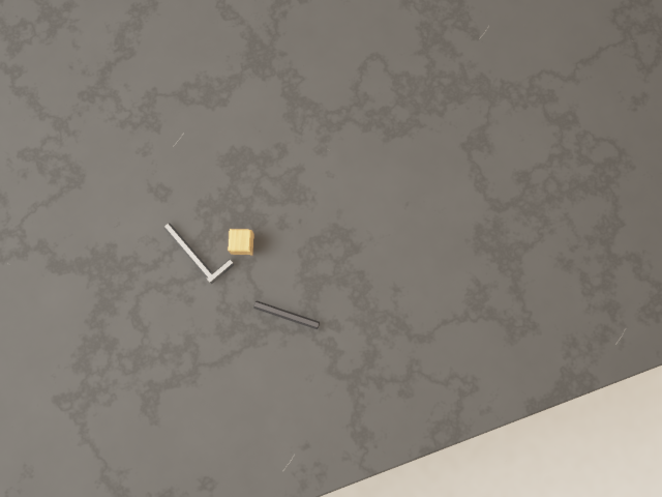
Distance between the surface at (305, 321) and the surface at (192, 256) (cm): 14.7 cm
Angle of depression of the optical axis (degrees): 79°
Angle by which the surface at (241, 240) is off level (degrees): 0°
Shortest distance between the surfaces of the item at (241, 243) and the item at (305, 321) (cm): 5.3 cm
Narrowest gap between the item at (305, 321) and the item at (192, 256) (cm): 4.7 cm
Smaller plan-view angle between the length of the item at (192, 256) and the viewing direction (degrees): 37°
